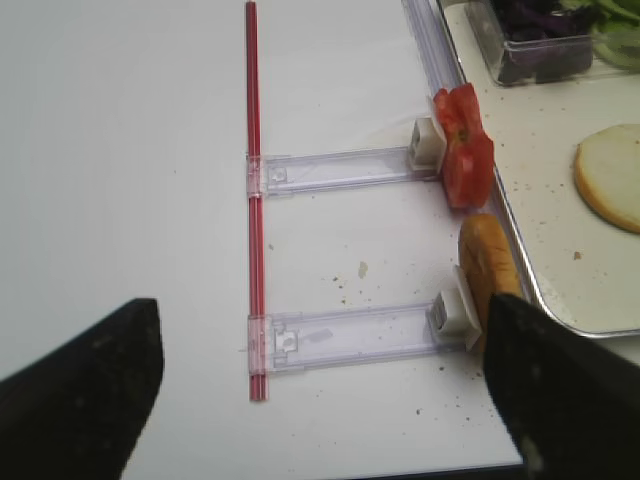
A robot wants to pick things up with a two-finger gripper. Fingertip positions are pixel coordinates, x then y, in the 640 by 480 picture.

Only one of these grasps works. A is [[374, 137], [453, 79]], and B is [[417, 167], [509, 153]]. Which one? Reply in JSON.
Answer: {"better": "B", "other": "slips"}

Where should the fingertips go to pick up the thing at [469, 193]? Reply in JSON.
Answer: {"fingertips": [[408, 164], [491, 104]]}

